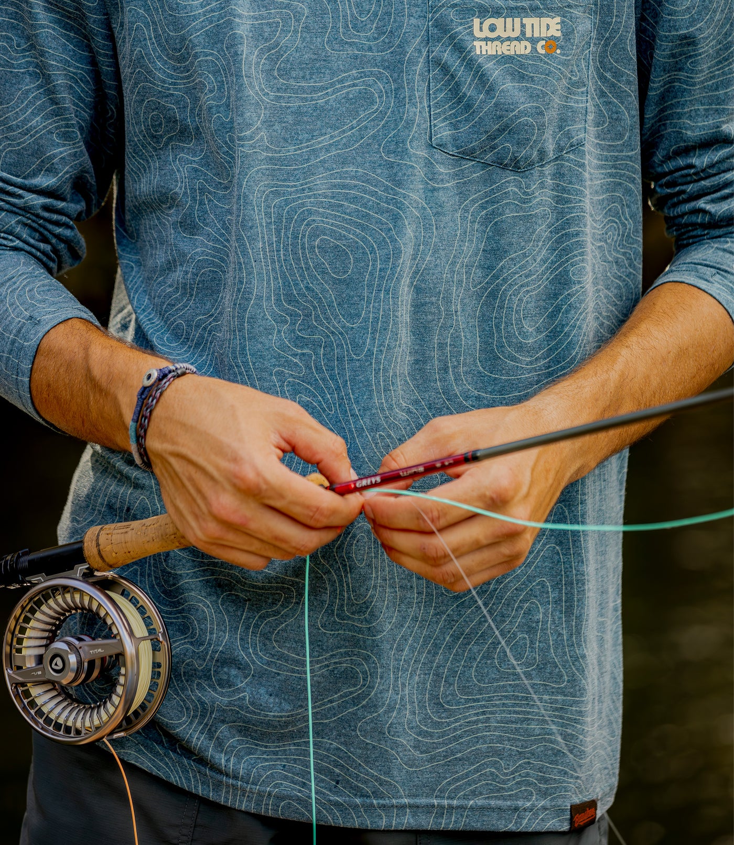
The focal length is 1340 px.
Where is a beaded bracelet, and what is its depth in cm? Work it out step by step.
Position in the image: (148, 405)
Edges: (135, 462), (171, 364)
Apparent span = √((171 - 135)² + (462 - 364)²) = 104 px
True span ≈ 6.5 cm
Distance = focal length · true span / apparent span = 1340 · 6.5 / 104 = 83.8 cm
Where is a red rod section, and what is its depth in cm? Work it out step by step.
Position in the image: (401, 474)
Edges: (331, 489), (471, 457)
Apparent span = √((471 - 331)² + (489 - 457)²) = 144 px
True span ≈ 8.4 cm
Distance = focal length · true span / apparent span = 1340 · 8.4 / 144 = 78.2 cm
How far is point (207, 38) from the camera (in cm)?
90.2
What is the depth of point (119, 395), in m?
0.868
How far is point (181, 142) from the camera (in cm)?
93.8
